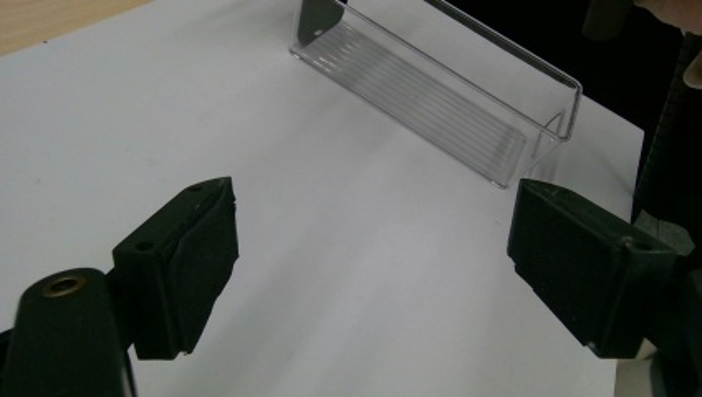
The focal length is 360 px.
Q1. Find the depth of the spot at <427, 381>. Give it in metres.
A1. Approximately 0.223 metres

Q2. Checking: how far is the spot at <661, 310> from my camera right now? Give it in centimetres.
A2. Approximately 6.8 centimetres

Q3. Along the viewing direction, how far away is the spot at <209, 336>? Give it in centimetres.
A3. Approximately 20.3 centimetres

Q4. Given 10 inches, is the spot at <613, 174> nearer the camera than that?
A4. No

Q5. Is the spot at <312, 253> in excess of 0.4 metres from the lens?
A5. No

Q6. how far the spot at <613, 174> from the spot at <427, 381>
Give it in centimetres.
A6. Approximately 33.1 centimetres

